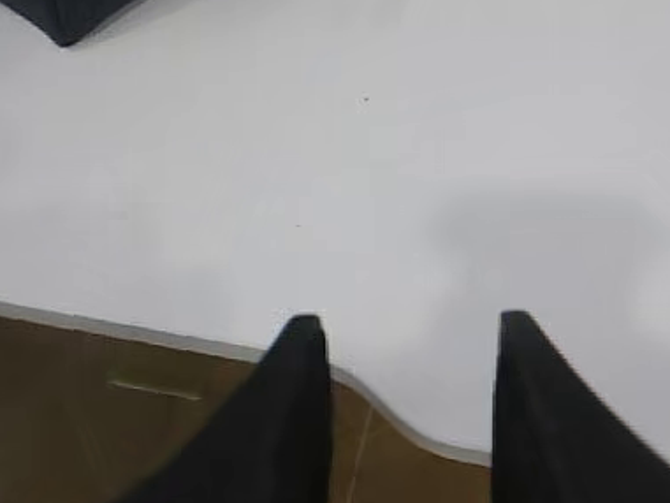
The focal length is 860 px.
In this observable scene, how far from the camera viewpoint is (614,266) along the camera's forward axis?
0.386m

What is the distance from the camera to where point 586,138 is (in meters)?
0.425

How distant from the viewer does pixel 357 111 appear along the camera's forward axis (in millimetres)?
447

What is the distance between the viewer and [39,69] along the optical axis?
47.9 cm

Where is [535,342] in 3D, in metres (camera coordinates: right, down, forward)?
(0.025, 0.011, 0.106)

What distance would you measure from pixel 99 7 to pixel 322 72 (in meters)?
0.129

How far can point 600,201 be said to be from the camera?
0.405 m

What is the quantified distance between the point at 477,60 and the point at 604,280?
14.6 centimetres

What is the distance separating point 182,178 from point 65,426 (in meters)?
0.880

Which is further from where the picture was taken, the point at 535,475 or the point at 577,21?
the point at 577,21

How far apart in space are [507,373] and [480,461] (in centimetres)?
26.9

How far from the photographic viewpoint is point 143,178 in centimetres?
43.6

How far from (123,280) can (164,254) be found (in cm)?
2.1

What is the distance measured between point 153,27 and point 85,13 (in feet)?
0.118

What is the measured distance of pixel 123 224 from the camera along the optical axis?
0.422m

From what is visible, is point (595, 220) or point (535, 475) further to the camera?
point (595, 220)

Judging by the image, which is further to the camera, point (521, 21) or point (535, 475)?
point (521, 21)

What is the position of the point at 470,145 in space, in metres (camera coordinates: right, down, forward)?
(0.068, -0.054, 0.430)

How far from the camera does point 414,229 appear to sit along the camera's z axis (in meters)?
0.406

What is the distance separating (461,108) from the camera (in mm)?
442

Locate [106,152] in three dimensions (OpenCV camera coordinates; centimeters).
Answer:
(-11.4, -5.1, 44.6)
